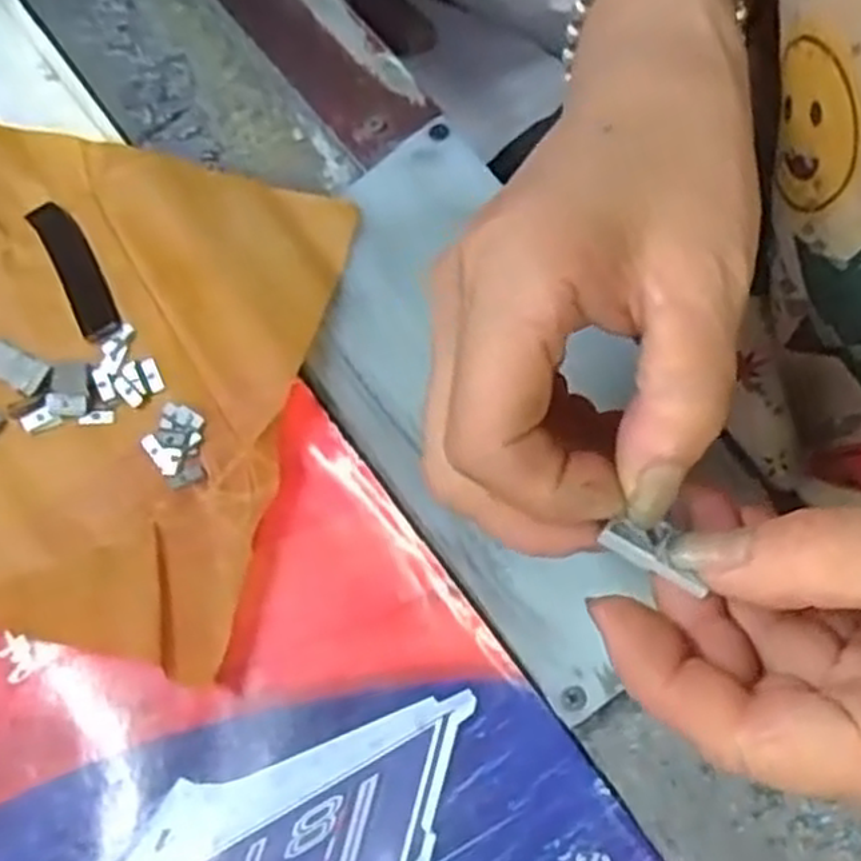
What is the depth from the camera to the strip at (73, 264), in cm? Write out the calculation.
Edges: (45, 202), (109, 336)
Real span across the line of sight ~ 5.4 cm
Span in pixels = sqrt((109 - 45)**2 + (336 - 202)**2) = 148 px
Focal length ~ 930 px
Distance from the camera = focal length * real span / span in pixels = 930 * 5.4 / 148 = 33.9 cm
